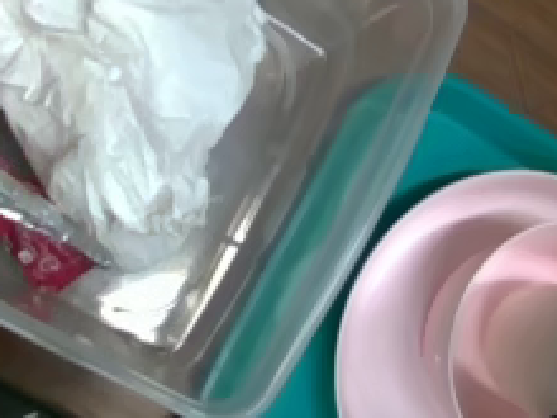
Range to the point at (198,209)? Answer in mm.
Roughly 344 mm.
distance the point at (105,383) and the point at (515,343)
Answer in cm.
Roughly 17.6 cm.
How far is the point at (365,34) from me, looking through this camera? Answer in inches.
Roughly 14.4 in.
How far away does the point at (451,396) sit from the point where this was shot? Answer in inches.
Roughly 14.1 in.
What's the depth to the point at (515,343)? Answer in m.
Roughly 0.354 m.
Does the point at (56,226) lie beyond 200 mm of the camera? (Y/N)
Y.
